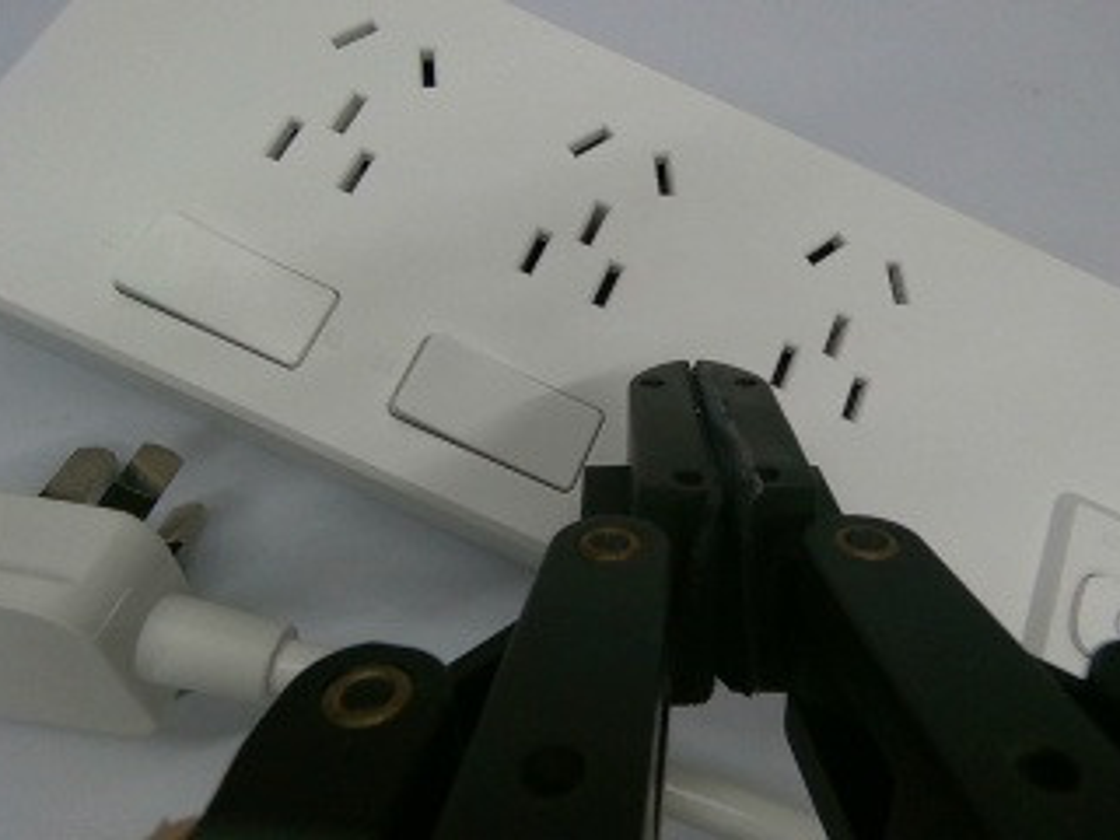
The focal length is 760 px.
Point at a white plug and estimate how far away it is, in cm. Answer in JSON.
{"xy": [61, 635], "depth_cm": 8.8}
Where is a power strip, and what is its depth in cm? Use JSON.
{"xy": [369, 218], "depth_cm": 11.9}
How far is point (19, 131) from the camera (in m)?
0.115
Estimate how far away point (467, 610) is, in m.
0.128
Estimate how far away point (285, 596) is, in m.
0.125
